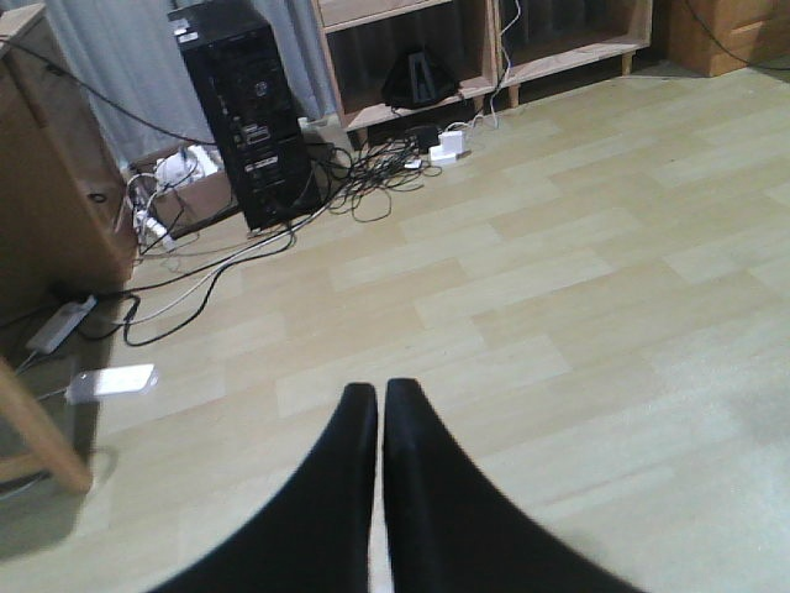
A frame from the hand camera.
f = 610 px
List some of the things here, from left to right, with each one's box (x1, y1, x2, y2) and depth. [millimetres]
- brown wooden cabinet: [0, 4, 135, 318]; 1734 mm
- white power strip: [26, 295, 96, 355]; 1742 mm
- gray curtain: [46, 0, 335, 164]; 2256 mm
- black computer tower: [169, 0, 321, 230]; 1652 mm
- wooden shelf: [314, 0, 499, 131]; 2422 mm
- white power adapter: [439, 131, 465, 156]; 2091 mm
- wooden shelf: [497, 0, 652, 106]; 2505 mm
- brown wooden cabinet: [667, 0, 790, 75]; 2159 mm

